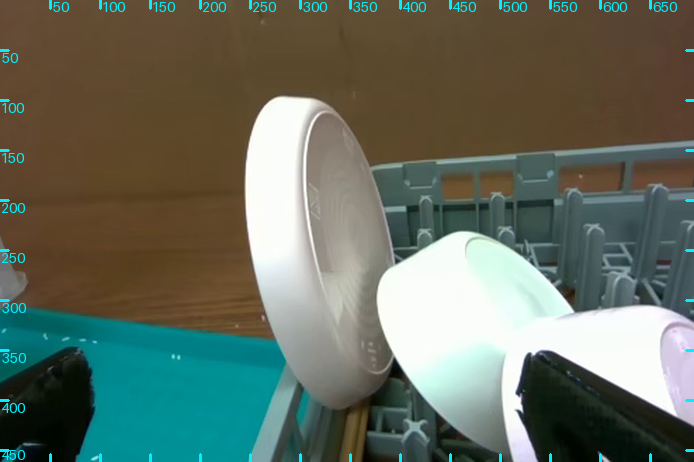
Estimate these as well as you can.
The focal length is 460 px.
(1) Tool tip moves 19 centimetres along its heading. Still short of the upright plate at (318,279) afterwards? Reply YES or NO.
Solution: NO.
